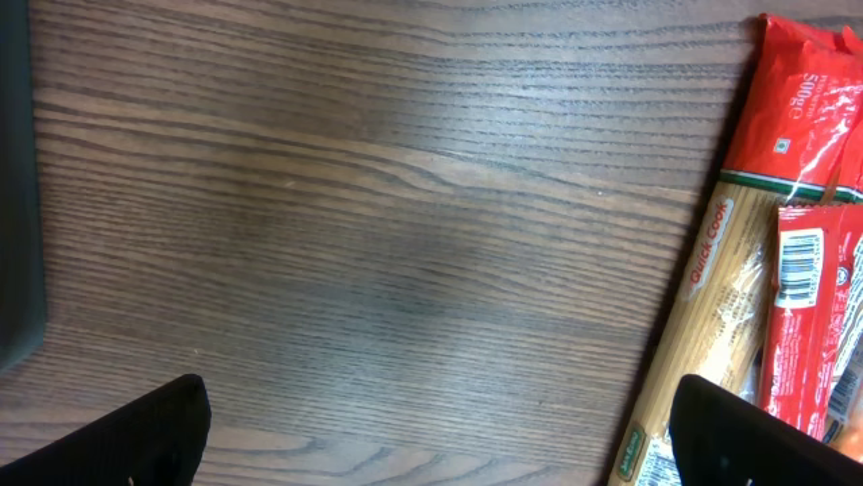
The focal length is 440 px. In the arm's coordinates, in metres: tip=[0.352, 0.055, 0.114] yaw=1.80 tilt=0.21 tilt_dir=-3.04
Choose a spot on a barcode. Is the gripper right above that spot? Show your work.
Barcode: at (801, 243)
Spot straight below the gripper: (424, 252)
Error right in the picture ≈ 0.150 m
Error up in the picture ≈ 0.015 m
Picture right, in the arm's axes = (cos(yaw), sin(yaw)) = (cos(1.80), sin(1.80)) = (-0.227, 0.974)
Picture up, in the arm's axes = (-sin(yaw), cos(yaw)) = (-0.974, -0.227)
Move = error right × picture right + error up × picture up = 0.150 × (-0.227, 0.974) + 0.015 × (-0.974, -0.227) = (-0.049, 0.143) m
New position = tip + move = (0.352, 0.055) + (-0.049, 0.143) = (0.303, 0.198) m
Length of the move = √((-0.049)² + 0.143²) = 0.151 m
Lined up (within 0.02 m)? 0.151 ≥ 0.02, so no
